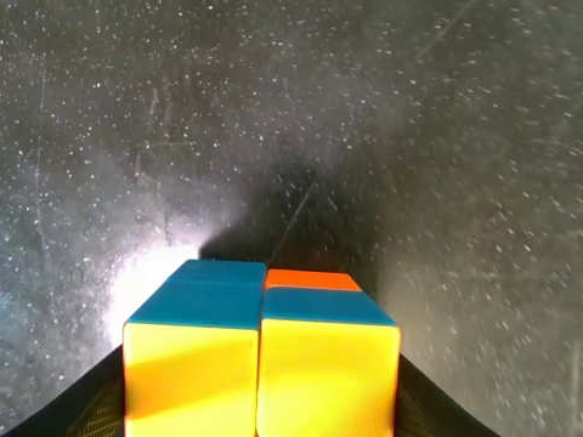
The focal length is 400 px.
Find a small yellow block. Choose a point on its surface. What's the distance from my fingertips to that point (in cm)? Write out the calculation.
Where the fingertips would meet: at (259, 344), depth ≈ 9.9 cm
Small yellow block: at (191, 363), depth ≈ 7.8 cm
Forward = object depth - fingertip depth = 7.8 - 9.9 = -2.1 cm
Right of the fingertips ≈ -1.3 cm
Down from the fingertips ≈ -0.3 cm
Straight-line distance = √(forward² + right² + down²) = √((-2.1)² + (-1.3)² + (-0.3)²) = 2.5 cm
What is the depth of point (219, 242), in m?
0.128
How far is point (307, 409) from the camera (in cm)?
6.9
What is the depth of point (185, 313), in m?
0.083
